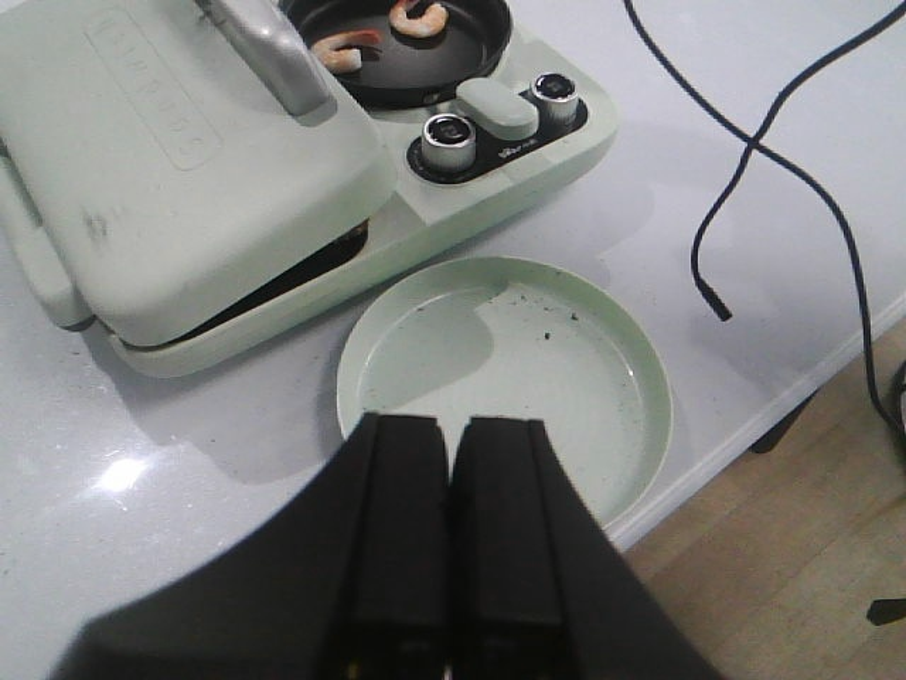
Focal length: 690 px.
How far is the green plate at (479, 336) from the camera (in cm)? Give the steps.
Physical size: about 18.4 cm
Edges: (360, 320), (670, 428)
Apparent size = sqrt((670 - 360)^2 + (428 - 320)^2) = 328 px
Distance = focal length * physical size / apparent size = 690 * 18.4 / 328 = 38.7 cm
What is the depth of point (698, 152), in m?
0.533
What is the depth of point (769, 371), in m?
0.419
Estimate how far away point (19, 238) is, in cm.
34.9
